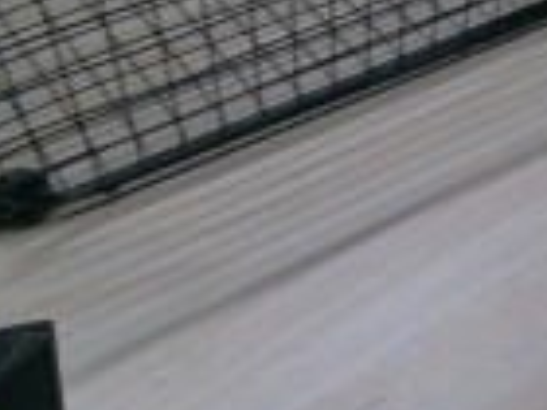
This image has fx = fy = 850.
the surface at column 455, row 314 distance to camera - 8.7 in
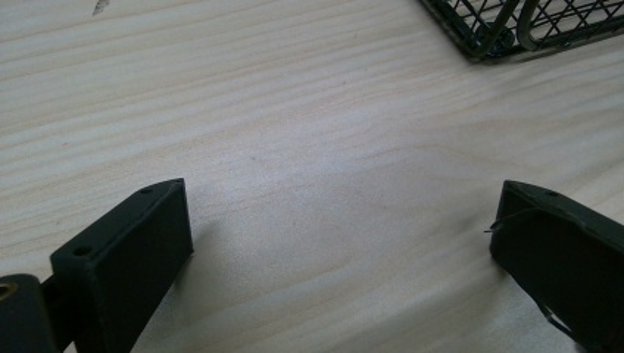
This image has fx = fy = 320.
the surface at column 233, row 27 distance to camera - 5.6 in
